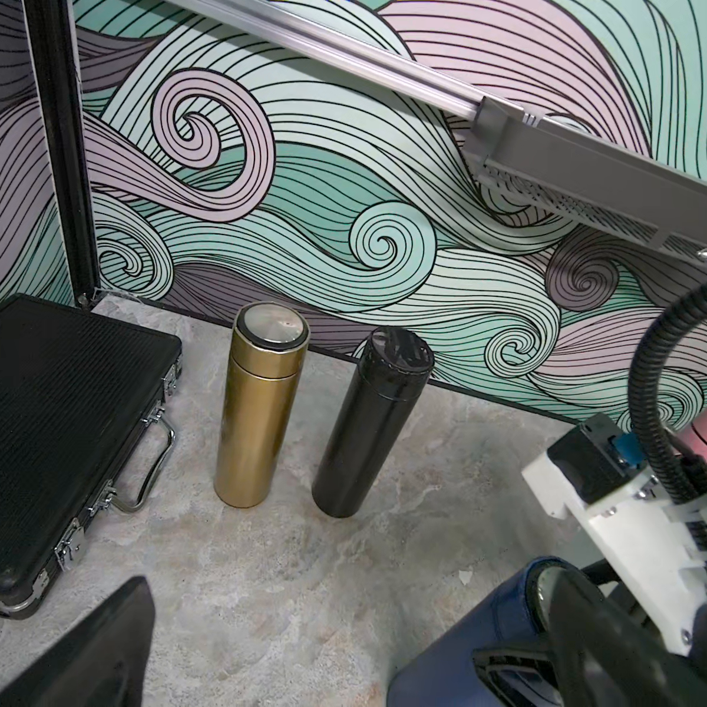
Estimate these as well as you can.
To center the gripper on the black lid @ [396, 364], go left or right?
Right.
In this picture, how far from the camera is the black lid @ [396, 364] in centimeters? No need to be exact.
33cm.
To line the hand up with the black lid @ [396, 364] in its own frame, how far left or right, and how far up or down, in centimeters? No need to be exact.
4cm right; 6cm down.
